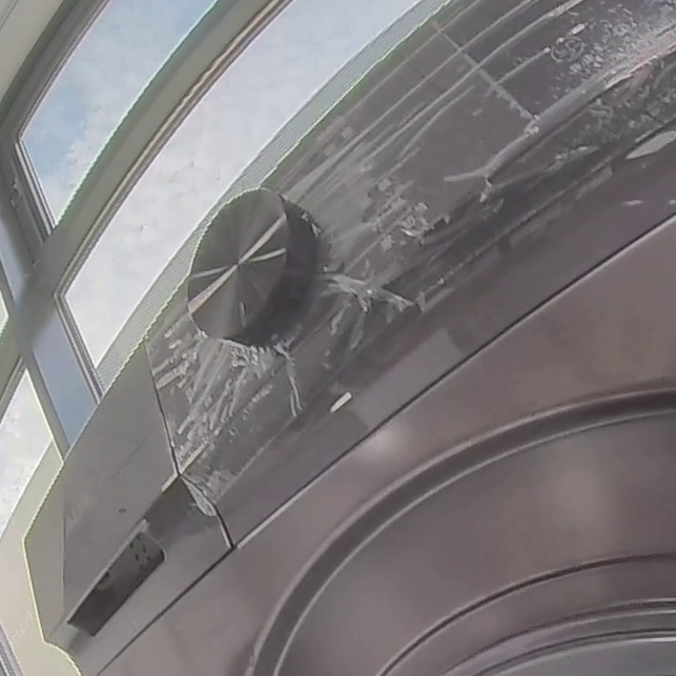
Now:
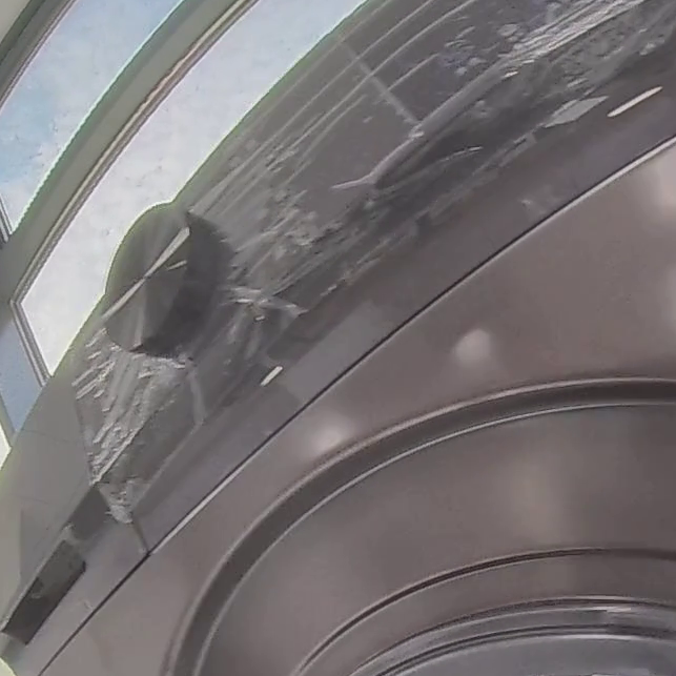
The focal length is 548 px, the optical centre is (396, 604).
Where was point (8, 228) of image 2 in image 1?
[51, 222]
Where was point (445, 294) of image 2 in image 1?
[560, 293]
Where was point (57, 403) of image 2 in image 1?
[129, 393]
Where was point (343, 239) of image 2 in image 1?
[452, 233]
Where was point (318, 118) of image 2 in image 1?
[420, 109]
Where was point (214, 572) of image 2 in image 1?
[304, 568]
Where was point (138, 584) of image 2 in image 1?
[219, 578]
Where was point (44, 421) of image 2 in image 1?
[118, 412]
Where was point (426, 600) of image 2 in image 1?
[527, 600]
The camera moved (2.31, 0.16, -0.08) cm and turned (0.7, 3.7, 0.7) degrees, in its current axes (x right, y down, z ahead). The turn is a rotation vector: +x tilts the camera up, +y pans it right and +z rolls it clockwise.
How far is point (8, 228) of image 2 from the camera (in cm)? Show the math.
Match in image 1: (51, 222)
Lens distortion: too large to triangulate
Depth by eye ≈ 129.8 cm
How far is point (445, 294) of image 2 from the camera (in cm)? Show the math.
Match in image 1: (560, 293)
Lens distortion: too large to triangulate
Depth by eye ≈ 14.8 cm
